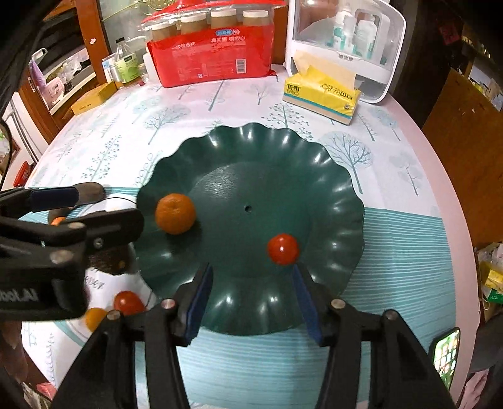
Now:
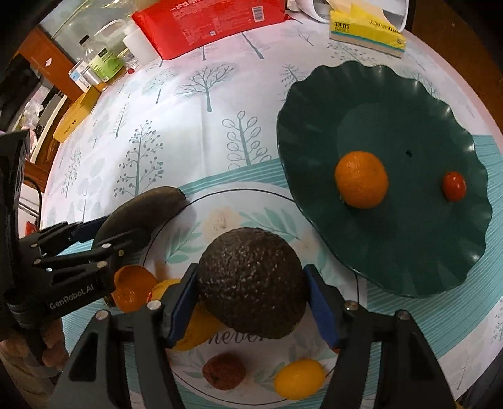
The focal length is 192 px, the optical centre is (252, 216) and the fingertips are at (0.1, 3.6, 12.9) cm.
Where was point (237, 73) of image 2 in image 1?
[183, 119]
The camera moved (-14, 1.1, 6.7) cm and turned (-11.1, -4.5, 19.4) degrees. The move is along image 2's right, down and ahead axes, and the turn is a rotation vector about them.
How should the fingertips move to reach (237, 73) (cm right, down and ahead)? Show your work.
In image 1: (183, 119)
Lens distortion: too large to triangulate
Depth ≈ 20.5 cm
Right of the camera ≈ -2.0 cm
Down from the camera ≈ -19.1 cm
From the fingertips = (right, down, depth) - fingertips = (-2.0, -19.1, 20.5) - (0.1, 3.6, 12.9) = (-2.1, -22.7, 7.6) cm
If I closed now, would that point be between the fingertips? no
